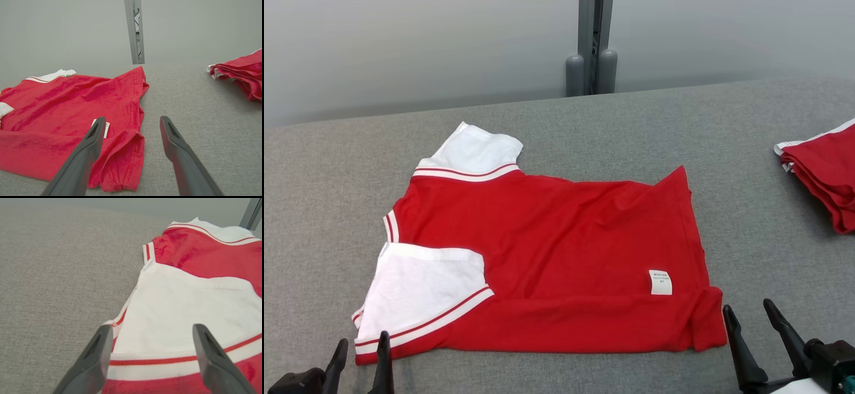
Compute the depth of the white sleeve at <183, 319> in camera coordinates.
About 0.174 m from the camera.

Compute the depth of the surface at <195, 378> in camera coordinates.
About 0.133 m from the camera.

Compute the depth of the surface at <62, 362> in camera coordinates.
About 0.155 m from the camera.

Compute the depth of the surface at <226, 200> in camera coordinates.
About 0.636 m from the camera.

Compute the depth of the surface at <241, 326> in camera coordinates.
About 0.160 m from the camera.

Compute the depth of the surface at <42, 267> in camera coordinates.
About 0.240 m from the camera.

